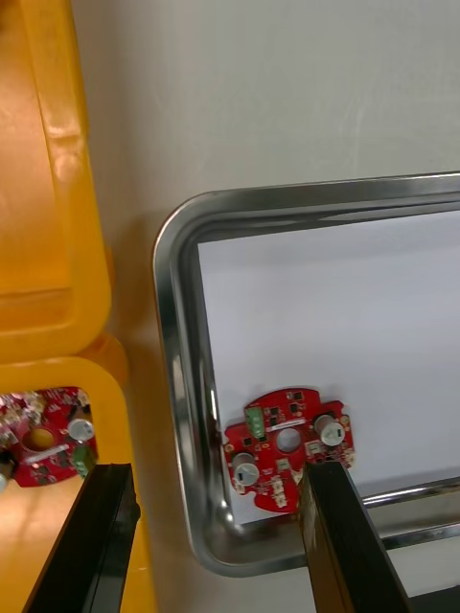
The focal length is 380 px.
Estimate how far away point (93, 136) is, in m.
0.213
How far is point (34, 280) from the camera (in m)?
0.223
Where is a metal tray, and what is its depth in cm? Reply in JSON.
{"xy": [213, 533], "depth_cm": 26.0}
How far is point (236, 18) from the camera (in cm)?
20.9
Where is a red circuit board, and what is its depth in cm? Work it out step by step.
Pixel: (277, 477)
Opposite edges: (235, 488), (339, 402)
Size in the image = sqrt((339 - 235)^2 + (488 - 402)^2) = 135 px
True size: about 9.5 cm
Depth = focal length * true size / size in the image = 380 * 9.5 / 135 = 26.7 cm
